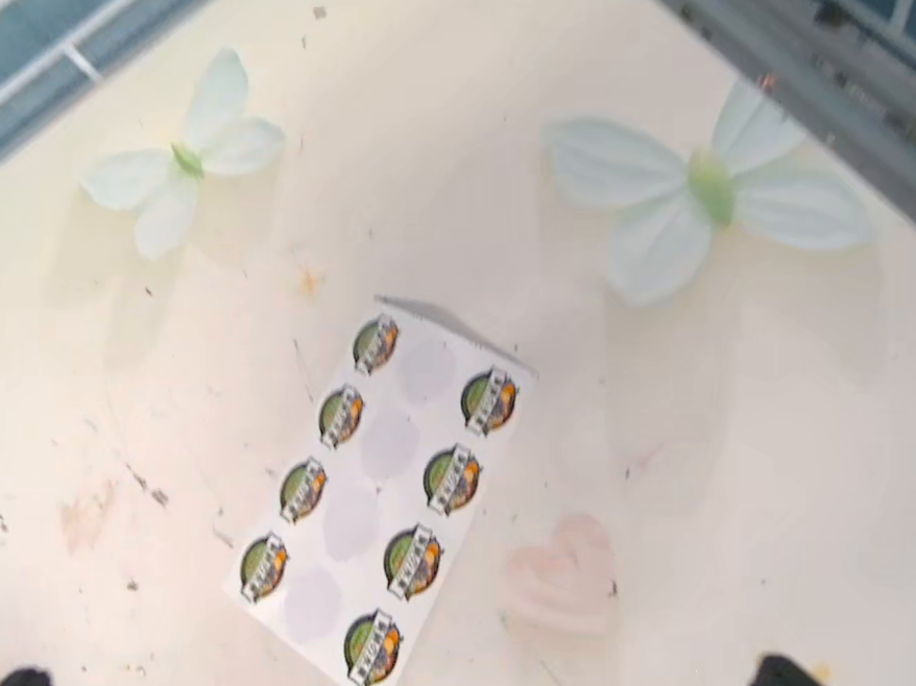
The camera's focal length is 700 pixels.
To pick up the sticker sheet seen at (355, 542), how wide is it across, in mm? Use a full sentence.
Edge to edge, the sticker sheet seen at (355, 542) spans 75 mm.
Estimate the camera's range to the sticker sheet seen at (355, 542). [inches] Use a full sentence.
The sticker sheet seen at (355, 542) has a depth from the camera of 10.2 in.
